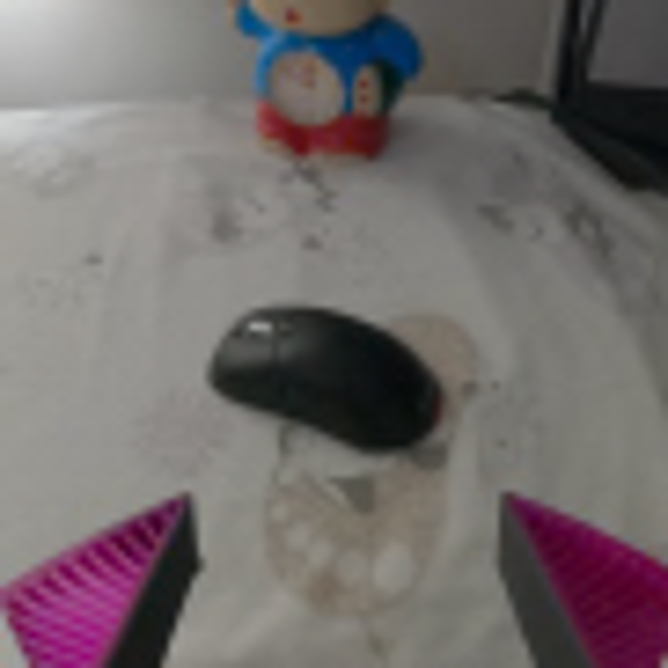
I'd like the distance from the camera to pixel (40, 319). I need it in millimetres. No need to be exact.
381 mm
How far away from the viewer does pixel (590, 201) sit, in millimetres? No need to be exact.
494 mm
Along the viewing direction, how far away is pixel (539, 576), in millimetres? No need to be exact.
119 mm
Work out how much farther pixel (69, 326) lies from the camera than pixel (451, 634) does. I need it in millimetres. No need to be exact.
117 mm
